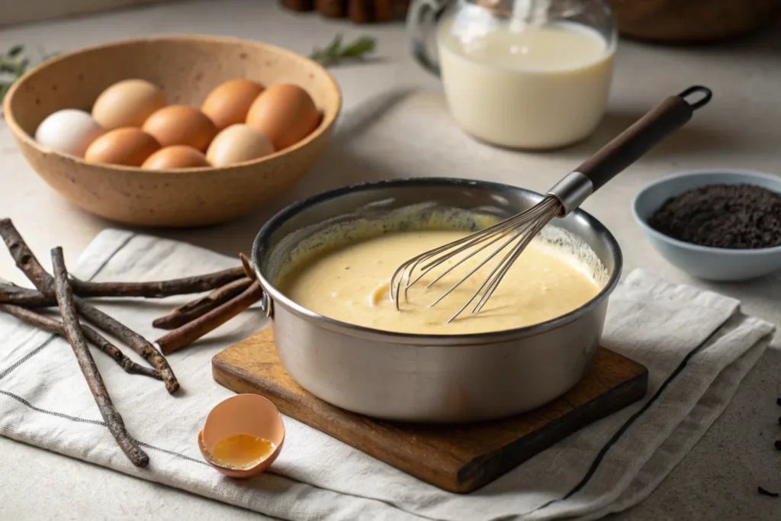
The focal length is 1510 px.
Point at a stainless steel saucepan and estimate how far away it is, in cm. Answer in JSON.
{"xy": [418, 356], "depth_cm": 76.1}
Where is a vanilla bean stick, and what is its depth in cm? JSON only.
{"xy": [91, 362], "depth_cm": 85.6}
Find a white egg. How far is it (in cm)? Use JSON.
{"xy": [68, 131], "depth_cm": 105.3}
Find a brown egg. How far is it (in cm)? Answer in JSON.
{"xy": [122, 148], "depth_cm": 101.4}
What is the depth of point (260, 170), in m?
1.00
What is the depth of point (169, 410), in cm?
83.9
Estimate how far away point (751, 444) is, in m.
0.82
